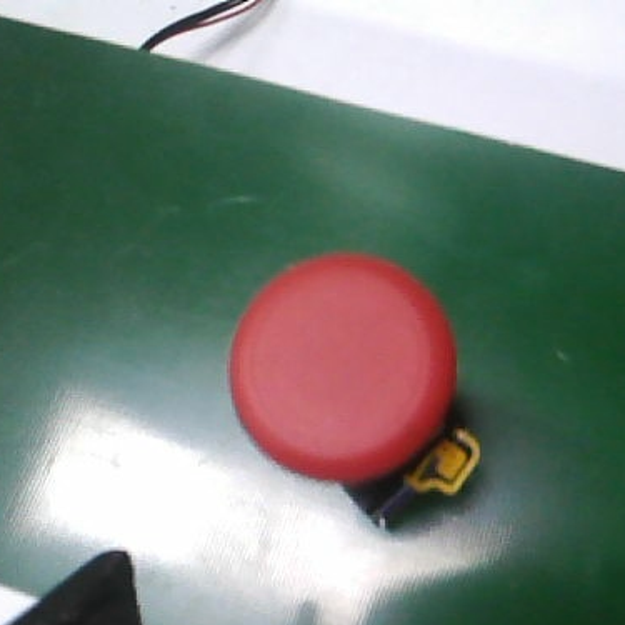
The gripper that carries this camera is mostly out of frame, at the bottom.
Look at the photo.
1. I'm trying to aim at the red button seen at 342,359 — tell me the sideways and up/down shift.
Left 0.012m and up 0.027m
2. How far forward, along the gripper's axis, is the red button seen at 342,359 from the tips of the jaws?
~0.029m
